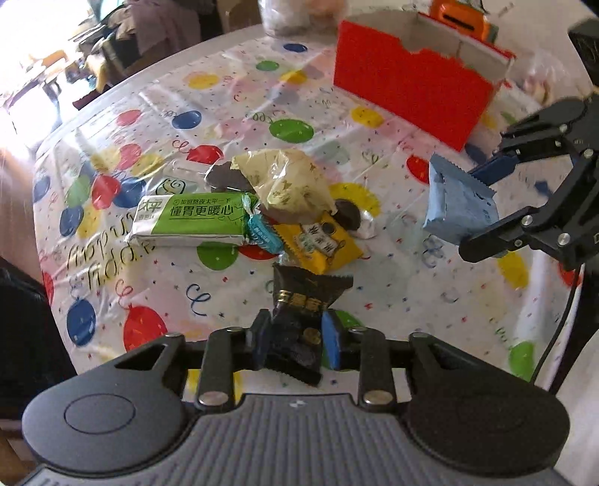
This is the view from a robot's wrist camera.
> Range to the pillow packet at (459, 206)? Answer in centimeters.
It's about 15.1 cm away.
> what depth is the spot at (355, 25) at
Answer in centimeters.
The spot at (355, 25) sits about 26.3 cm away.
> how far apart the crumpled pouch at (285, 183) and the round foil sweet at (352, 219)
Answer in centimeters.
It's about 7.1 cm.
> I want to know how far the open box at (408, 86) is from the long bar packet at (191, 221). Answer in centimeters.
About 29.4 cm.
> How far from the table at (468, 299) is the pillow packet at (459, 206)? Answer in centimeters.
About 10.6 cm apart.
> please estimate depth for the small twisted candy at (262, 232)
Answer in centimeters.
Roughly 21.4 cm.
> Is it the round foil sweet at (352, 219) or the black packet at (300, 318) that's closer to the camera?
It's the black packet.
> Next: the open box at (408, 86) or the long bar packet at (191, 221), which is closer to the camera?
Pretty sure it's the long bar packet.
